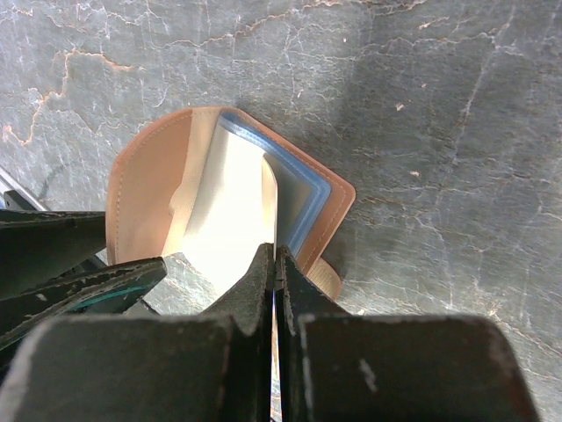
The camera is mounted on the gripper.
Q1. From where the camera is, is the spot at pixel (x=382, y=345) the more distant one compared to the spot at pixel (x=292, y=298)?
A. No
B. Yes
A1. A.

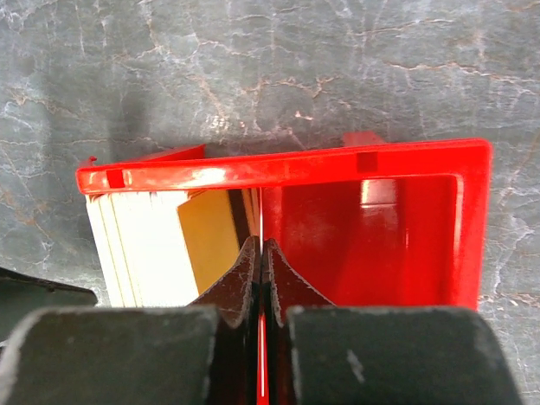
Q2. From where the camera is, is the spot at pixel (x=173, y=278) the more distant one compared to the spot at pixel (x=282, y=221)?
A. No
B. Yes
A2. A.

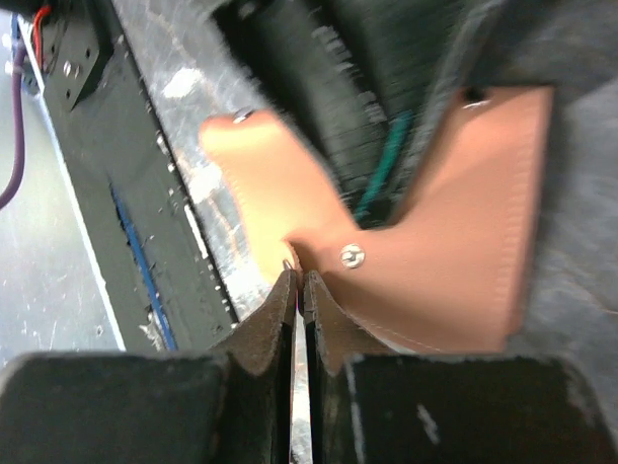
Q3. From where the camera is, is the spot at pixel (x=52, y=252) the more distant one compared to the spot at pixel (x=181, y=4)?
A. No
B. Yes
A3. B.

